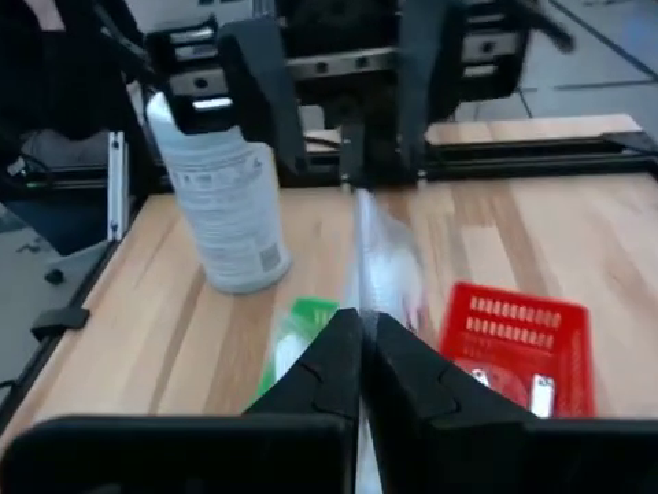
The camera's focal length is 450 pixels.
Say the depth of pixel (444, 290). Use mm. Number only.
487
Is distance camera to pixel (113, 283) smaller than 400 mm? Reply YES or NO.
NO.
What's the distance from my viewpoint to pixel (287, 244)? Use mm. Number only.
569
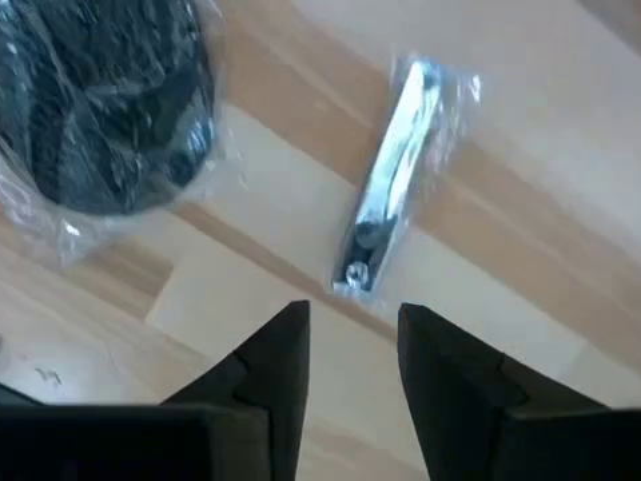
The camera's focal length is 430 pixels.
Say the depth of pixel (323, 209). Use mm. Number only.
156
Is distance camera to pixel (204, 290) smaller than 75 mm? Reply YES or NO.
NO.
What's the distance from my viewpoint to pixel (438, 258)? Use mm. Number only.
164
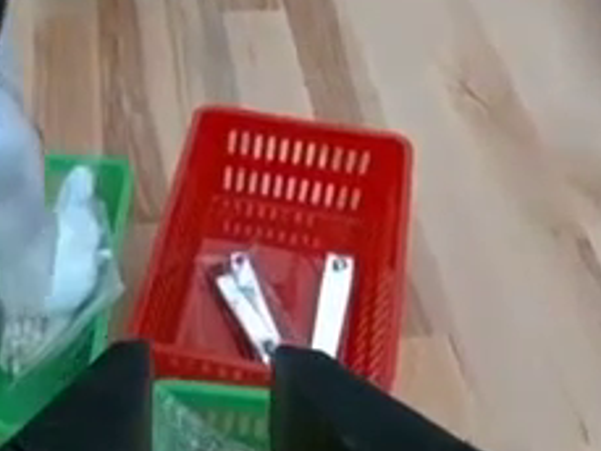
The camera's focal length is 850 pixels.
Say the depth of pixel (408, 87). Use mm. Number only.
569
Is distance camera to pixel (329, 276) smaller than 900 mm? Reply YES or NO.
YES.
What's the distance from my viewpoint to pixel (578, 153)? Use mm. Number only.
549
